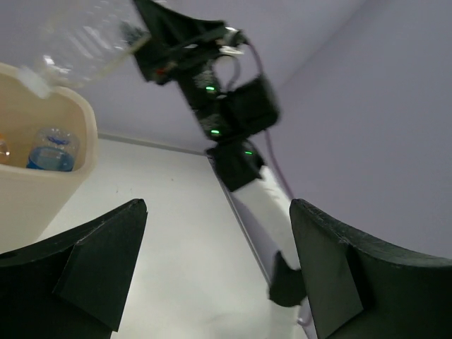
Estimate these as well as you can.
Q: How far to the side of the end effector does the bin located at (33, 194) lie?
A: Left: 26.4 centimeters
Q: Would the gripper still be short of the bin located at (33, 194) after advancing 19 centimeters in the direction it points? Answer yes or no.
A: No
